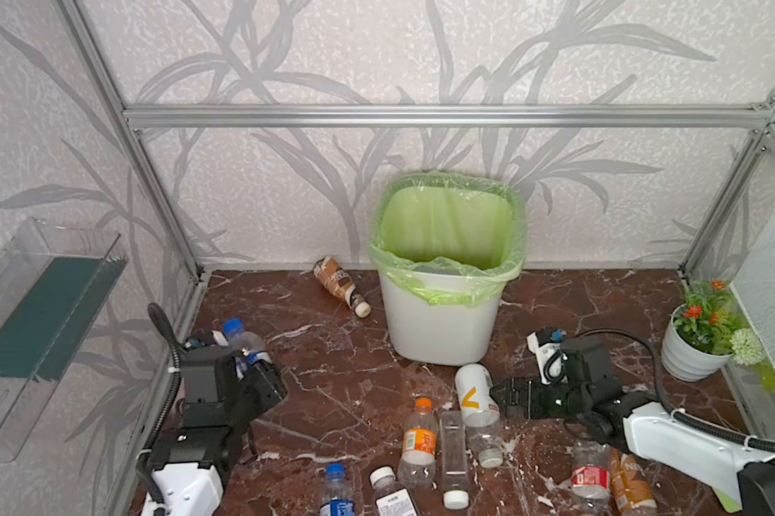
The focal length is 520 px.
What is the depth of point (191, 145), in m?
1.04
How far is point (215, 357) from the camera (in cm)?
62.1
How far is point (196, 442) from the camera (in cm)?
57.1
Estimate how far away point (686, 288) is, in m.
1.23
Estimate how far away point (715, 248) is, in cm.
119.6
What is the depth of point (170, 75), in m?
0.93
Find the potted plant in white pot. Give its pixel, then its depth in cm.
(708, 330), 94.1 cm
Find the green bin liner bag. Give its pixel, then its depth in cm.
(454, 239), 106.3 cm
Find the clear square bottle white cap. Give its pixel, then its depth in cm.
(454, 466), 86.2 cm
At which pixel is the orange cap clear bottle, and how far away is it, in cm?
(418, 469), 85.8 cm
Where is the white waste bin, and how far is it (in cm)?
(421, 329), 97.5 cm
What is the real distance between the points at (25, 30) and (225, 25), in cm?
28.2
